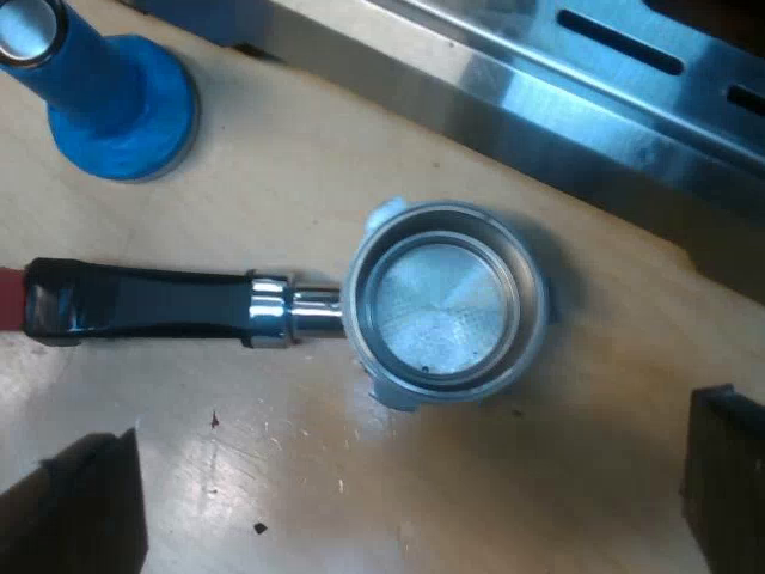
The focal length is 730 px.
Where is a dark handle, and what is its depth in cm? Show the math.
Position in the image: (78, 299)
Endpoints: (27, 300), (249, 305)
Apparent size = sqrt((249 - 27)^2 + (305 - 300)^2) = 222 px
Actual size ≈ 6.7 cm
Distance from the camera = focal length * actual size / apparent size = 730 * 6.7 / 222 = 22.0 cm
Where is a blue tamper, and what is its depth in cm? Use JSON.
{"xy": [121, 96], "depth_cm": 22.9}
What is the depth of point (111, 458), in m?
0.10
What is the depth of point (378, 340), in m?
0.21
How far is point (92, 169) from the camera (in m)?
0.25
